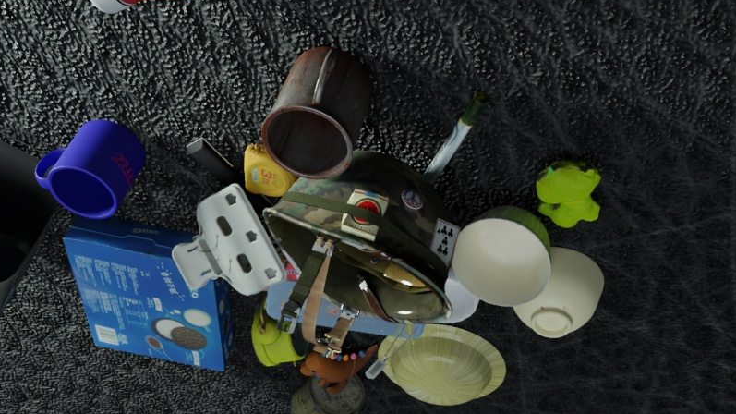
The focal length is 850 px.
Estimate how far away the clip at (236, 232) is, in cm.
100.7
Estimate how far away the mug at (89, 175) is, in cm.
97.7
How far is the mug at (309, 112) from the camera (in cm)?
83.3
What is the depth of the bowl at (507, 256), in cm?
96.5
